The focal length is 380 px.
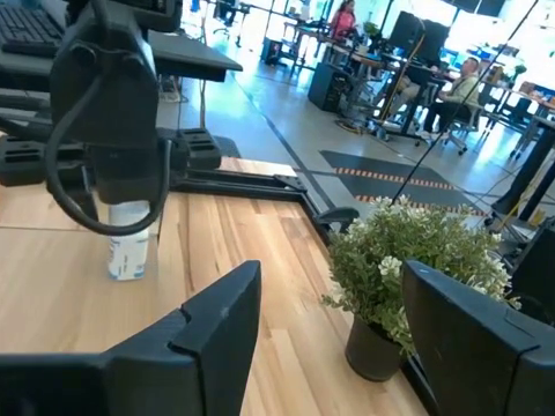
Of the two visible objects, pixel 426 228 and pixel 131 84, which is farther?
pixel 426 228

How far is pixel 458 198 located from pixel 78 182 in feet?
12.990

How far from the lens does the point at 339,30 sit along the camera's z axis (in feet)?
15.206

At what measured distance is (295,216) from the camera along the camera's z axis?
74.3 cm

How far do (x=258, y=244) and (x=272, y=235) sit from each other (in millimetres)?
45

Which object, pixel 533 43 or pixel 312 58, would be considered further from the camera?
pixel 312 58

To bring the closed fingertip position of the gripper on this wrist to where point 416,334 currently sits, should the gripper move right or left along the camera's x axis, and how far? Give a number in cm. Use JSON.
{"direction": "right", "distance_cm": 1.8}

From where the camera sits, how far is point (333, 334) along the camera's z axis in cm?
49.1

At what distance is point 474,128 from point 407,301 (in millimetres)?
5225

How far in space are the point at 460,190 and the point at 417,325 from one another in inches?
171.12

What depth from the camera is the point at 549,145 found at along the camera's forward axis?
3.008 m

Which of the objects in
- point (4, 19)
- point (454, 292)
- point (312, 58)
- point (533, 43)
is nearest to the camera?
point (454, 292)

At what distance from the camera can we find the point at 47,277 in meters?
0.396

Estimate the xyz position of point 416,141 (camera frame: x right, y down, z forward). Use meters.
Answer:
(1.976, -0.939, 5.134)

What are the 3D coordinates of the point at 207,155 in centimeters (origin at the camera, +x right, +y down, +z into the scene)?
(-6.7, -5.1, 36.7)

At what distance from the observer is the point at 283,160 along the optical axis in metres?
3.364

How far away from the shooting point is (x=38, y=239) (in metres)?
0.441

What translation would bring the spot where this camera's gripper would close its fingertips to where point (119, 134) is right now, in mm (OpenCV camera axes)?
(-118, -66, 137)

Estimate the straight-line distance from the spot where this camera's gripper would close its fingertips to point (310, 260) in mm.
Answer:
525

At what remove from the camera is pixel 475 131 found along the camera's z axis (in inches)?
181.49

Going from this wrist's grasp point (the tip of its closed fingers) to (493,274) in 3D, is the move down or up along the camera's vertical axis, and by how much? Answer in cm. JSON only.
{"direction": "down", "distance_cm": 4.6}

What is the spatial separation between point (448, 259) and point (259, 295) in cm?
30.0

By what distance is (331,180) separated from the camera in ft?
10.617

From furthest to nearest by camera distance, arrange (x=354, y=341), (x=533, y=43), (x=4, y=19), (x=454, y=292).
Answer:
(x=533, y=43), (x=4, y=19), (x=354, y=341), (x=454, y=292)

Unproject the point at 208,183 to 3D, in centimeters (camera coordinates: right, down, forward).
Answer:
(-13.3, -4.9, 74.5)

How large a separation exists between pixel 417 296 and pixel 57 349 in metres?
0.342

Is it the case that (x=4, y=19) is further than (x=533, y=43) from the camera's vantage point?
No
